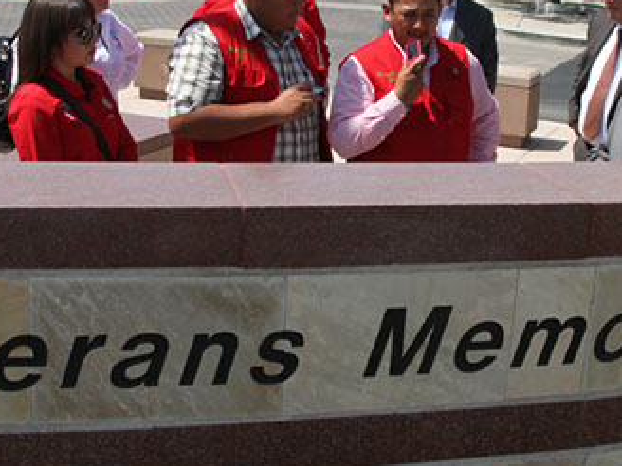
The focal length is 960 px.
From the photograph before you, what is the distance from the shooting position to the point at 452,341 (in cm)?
257

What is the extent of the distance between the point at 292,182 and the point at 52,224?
638 millimetres

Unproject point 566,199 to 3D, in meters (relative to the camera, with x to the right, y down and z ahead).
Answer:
(0.65, -0.09, 2.52)

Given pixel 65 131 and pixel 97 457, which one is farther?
pixel 65 131

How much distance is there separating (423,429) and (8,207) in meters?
1.24

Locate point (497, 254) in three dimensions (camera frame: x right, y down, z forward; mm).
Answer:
(478, 53, 2523)

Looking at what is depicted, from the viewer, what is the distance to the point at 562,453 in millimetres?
2785

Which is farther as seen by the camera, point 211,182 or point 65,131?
point 65,131

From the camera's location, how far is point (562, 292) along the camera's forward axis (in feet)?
8.59

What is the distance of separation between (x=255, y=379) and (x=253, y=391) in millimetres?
31

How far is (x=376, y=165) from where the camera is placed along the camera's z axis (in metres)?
2.74

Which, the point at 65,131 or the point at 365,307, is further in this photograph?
the point at 65,131

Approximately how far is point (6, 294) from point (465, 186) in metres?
1.19

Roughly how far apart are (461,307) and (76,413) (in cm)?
100

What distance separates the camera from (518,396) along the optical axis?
269 cm

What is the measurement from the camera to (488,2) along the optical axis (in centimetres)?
2764

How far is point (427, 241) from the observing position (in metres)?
2.44

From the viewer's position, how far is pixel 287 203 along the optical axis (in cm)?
231

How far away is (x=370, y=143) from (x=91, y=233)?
1.63 m

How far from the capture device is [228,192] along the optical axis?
2353 mm

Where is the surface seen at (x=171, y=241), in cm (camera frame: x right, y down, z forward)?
(-33, 2, 225)
